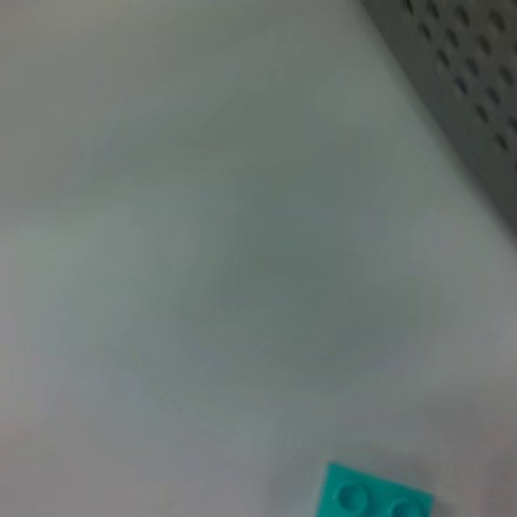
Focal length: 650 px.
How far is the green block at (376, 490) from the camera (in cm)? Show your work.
Physical size ≈ 2.8 cm
Edges: (322, 490), (416, 490)
Size in pixels = 416 - 322 = 94 px
Distance from the camera = focal length * physical size / size in pixels = 650 * 2.8 / 94 = 19.4 cm
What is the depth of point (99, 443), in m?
0.214
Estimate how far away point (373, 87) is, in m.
0.240
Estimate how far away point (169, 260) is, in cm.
22.9
